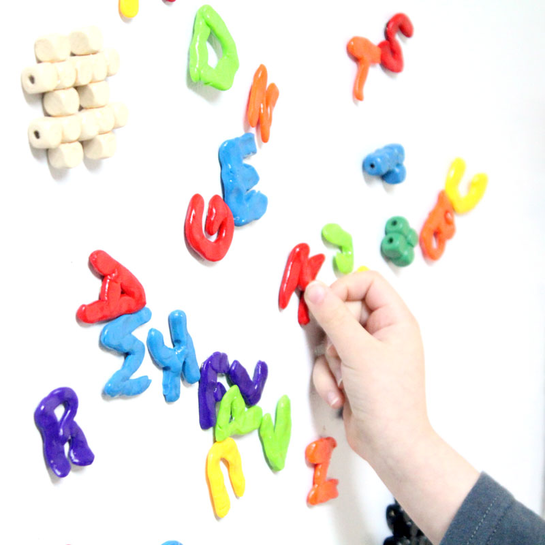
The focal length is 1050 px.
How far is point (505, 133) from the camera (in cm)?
78.5
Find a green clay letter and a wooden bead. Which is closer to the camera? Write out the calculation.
Green clay letter: at (201, 51), depth ≈ 54.6 cm
Wooden bead: at (52, 48), depth ≈ 47.6 cm
Depths: 47.6 < 54.6
Closer: wooden bead
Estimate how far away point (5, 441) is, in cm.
49.1
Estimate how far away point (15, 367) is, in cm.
49.2
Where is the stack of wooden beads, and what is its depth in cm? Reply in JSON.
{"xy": [74, 97], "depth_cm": 48.5}
